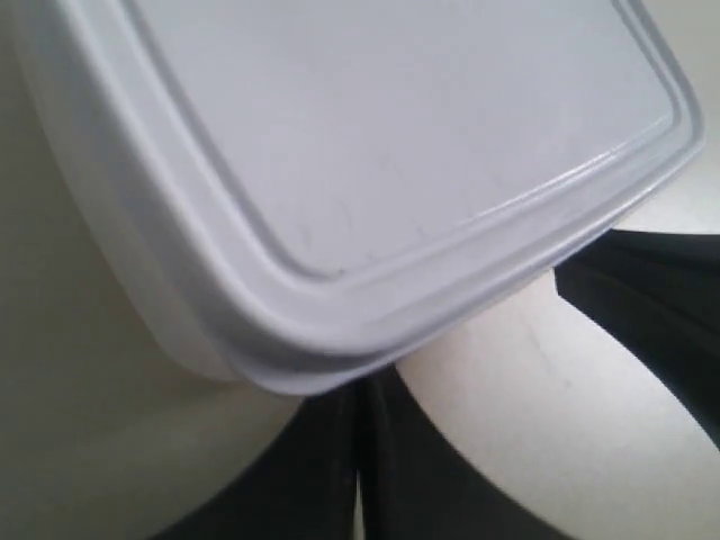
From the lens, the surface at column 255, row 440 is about 143 mm away.
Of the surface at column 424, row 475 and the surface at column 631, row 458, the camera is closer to the surface at column 424, row 475.
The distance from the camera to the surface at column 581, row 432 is 194 mm.
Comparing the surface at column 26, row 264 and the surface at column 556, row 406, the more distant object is the surface at column 556, row 406.
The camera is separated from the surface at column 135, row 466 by 128 mm.
